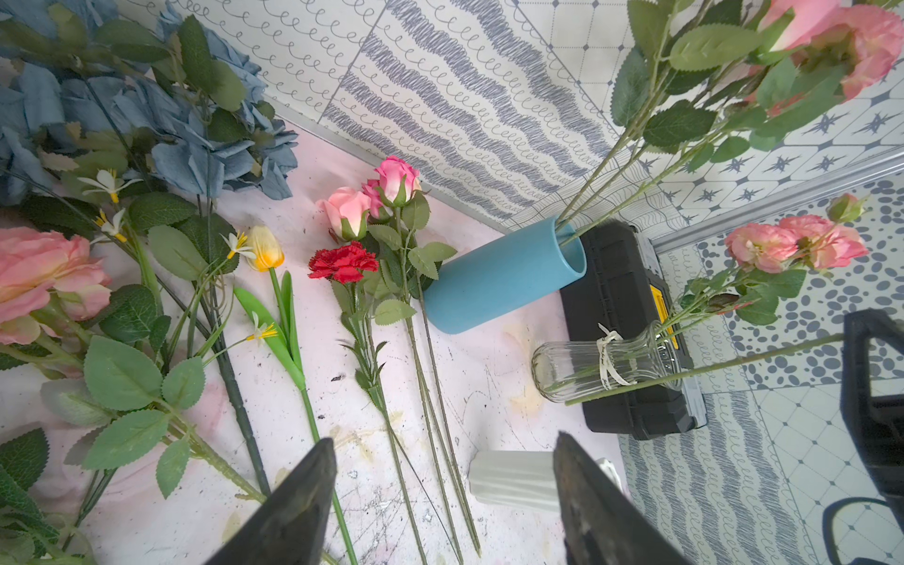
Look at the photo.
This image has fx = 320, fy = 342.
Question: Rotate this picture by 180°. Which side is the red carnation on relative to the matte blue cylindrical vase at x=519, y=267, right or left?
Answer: right

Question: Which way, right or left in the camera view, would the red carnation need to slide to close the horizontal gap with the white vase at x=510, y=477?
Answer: right

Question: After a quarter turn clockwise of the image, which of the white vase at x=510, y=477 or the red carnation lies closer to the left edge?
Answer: the white vase

